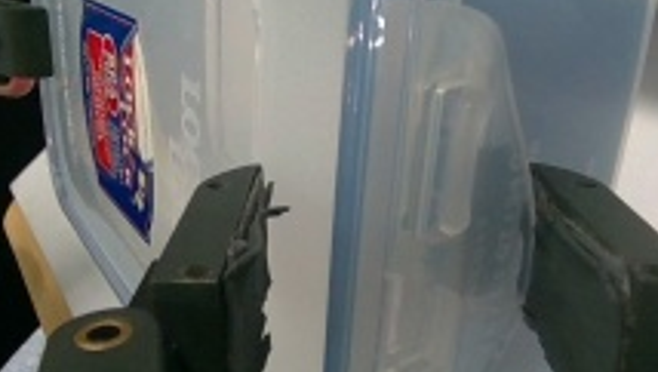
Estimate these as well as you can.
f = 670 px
1. The spot at (404,355) or the spot at (647,345): which one is farther away from the camera? Reply in plain English.
The spot at (404,355) is further away.
2. What's the z-distance of the spot at (96,124) from the camera? Reply in plain English.
Roughly 229 millimeters from the viewpoint.
3. Let me know the depth of the spot at (78,247). Reply in plain English.
Looks like 398 millimeters.
